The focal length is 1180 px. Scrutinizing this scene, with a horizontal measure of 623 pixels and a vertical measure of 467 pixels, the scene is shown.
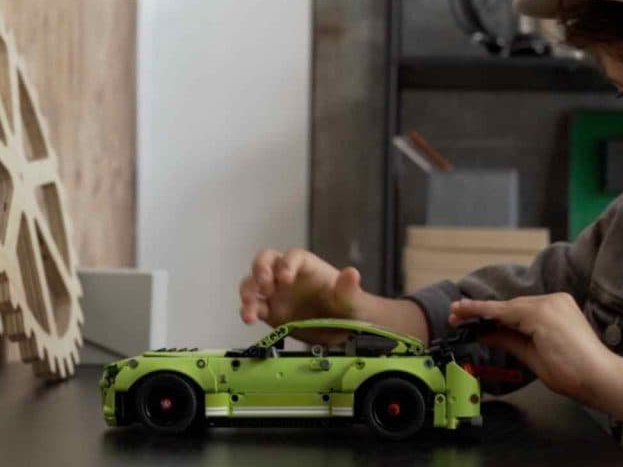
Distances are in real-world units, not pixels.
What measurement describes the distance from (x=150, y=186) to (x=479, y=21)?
81cm

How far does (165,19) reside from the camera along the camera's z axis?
8.14ft

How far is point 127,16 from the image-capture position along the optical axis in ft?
7.39

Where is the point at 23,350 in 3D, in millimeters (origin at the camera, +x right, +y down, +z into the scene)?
(-265, 108, 1110)

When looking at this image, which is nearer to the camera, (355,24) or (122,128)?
(122,128)

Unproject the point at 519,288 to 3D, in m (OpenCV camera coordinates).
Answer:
(0.23, 0.06, 1.30)

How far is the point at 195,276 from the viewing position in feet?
7.98

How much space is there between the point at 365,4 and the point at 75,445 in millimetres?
2153

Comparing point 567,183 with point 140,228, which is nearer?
point 140,228

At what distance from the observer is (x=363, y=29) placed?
2803 mm

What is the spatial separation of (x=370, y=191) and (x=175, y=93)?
54 cm

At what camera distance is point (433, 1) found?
9.41 feet

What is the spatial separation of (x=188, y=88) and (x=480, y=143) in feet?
2.51

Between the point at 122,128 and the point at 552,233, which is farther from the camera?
the point at 552,233

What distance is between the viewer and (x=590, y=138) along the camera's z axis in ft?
9.11

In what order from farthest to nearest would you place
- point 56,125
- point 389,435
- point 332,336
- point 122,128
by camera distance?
1. point 122,128
2. point 56,125
3. point 332,336
4. point 389,435

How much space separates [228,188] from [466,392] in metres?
1.69

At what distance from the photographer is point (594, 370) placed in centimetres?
81

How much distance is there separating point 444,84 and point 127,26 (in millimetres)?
819

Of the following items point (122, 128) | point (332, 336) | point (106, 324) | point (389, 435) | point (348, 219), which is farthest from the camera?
point (348, 219)

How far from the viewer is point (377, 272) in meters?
2.75

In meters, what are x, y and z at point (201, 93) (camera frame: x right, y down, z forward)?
(-0.23, -0.29, 2.47)

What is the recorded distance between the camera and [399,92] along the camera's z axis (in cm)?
278
